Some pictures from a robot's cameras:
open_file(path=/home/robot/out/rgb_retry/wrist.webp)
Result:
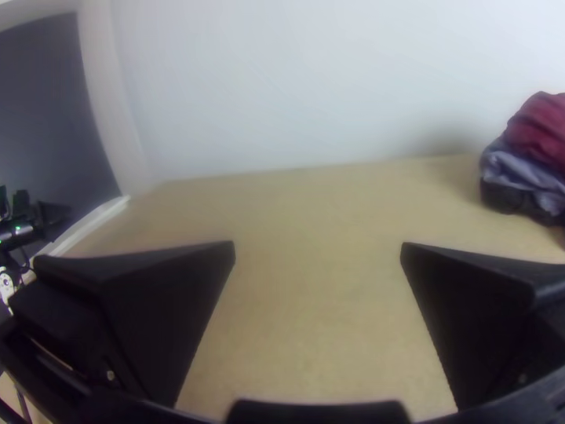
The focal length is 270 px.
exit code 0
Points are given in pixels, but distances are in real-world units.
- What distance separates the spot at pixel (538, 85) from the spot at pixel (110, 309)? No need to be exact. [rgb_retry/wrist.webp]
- 30 inches
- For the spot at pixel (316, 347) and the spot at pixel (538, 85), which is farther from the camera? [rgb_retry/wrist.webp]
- The spot at pixel (538, 85)
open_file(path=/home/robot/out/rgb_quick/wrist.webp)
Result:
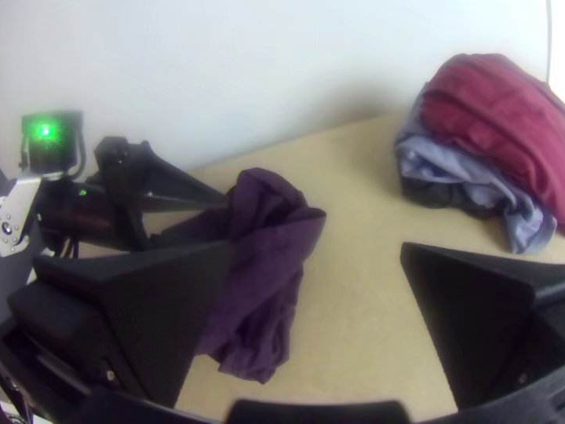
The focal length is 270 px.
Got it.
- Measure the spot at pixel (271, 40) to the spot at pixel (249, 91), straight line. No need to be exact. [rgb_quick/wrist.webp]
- 5 inches
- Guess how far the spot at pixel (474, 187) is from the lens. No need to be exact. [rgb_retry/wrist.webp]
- 13 inches
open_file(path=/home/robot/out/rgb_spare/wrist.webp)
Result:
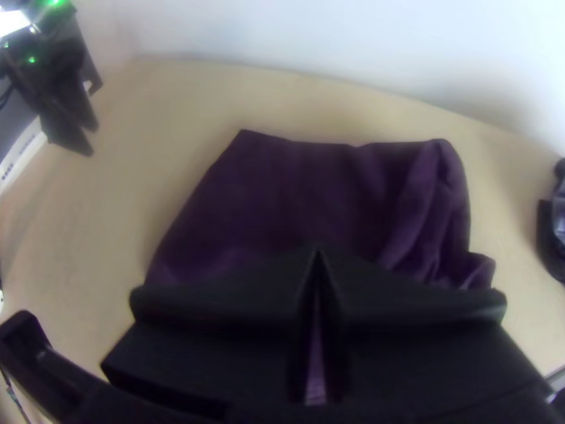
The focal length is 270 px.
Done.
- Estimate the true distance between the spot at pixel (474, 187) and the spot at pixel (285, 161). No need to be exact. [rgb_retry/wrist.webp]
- 22 inches
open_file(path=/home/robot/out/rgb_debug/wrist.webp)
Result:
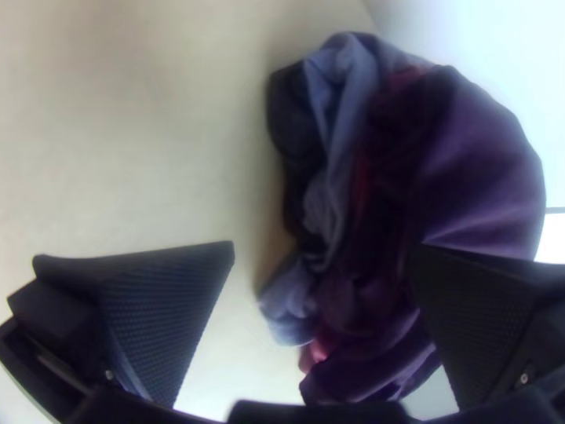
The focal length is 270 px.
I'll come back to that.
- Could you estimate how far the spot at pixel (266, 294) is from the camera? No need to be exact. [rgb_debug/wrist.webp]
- 7 inches
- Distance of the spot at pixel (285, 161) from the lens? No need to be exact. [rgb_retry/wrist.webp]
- 32 inches
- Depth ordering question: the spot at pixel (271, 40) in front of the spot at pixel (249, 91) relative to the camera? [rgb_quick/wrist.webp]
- Yes
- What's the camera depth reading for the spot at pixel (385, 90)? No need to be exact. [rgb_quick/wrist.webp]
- 21 inches
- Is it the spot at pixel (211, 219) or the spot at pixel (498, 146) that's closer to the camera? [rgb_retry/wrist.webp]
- The spot at pixel (498, 146)
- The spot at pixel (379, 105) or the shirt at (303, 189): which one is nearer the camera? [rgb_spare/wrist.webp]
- The shirt at (303, 189)
